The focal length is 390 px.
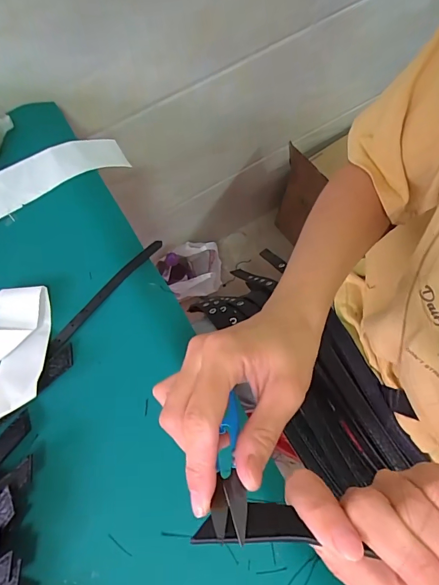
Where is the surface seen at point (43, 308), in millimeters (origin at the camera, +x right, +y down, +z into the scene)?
(-180, 16, 388)

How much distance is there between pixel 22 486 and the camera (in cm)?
31.2

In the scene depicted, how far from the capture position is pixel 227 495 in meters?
0.184

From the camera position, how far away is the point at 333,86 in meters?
0.910

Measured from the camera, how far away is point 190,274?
41.16 inches

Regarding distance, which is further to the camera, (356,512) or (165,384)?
(165,384)

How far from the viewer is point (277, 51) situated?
70.5 centimetres

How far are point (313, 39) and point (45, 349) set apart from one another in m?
0.717

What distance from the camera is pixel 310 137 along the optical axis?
1042mm

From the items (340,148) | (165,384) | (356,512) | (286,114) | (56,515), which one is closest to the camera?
(356,512)

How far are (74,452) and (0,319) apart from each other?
15.0cm

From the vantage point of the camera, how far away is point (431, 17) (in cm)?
94.7

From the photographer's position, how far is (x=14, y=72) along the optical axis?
0.481 meters

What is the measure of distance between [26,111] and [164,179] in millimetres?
336

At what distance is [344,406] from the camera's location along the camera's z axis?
0.463 metres

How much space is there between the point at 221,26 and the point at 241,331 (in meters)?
0.518

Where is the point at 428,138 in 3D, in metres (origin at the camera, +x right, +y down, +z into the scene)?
(0.158, -0.117, 0.306)

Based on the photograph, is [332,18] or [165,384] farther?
[332,18]

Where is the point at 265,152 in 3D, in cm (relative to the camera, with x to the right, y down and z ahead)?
(11.1, -33.7, 95.7)

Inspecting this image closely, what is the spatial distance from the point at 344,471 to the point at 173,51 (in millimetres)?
595

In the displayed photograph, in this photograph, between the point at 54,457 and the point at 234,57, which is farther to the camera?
the point at 234,57

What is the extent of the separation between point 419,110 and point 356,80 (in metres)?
0.759

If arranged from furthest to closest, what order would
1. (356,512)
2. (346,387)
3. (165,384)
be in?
(346,387) → (165,384) → (356,512)
